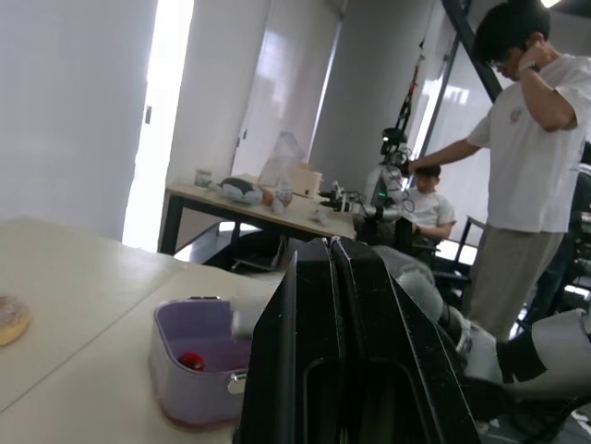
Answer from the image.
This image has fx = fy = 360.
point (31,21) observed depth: 798 mm
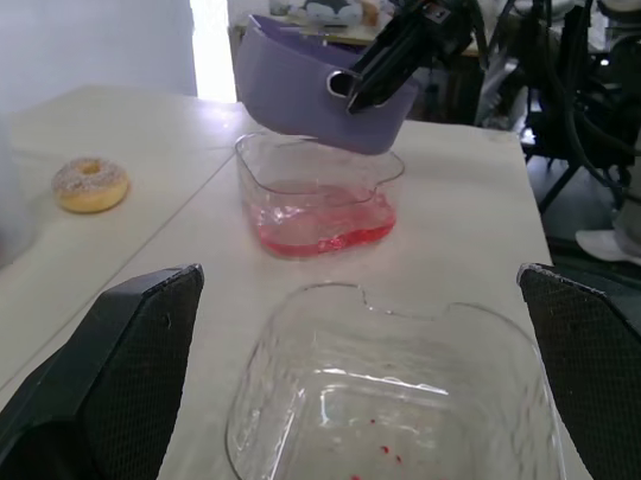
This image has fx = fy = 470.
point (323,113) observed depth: 361 mm
